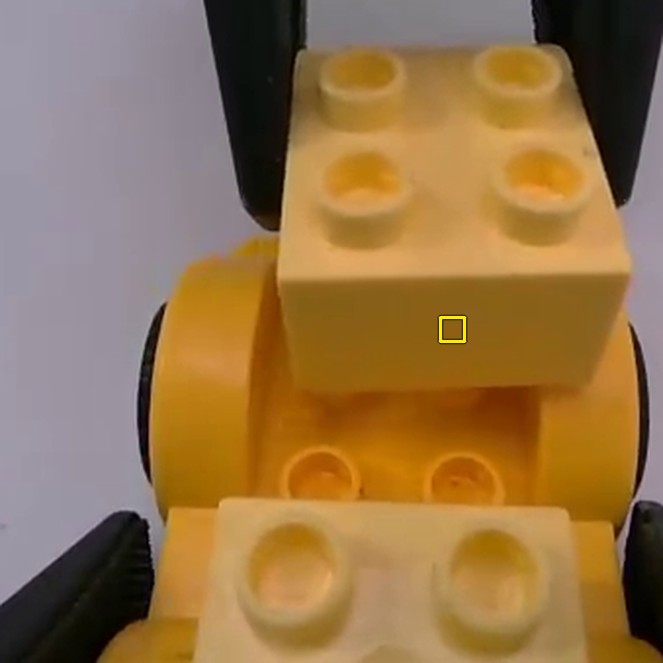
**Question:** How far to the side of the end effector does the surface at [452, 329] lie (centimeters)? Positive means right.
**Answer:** 0.6

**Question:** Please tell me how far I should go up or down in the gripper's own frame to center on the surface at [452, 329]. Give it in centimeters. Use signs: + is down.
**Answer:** -3.7

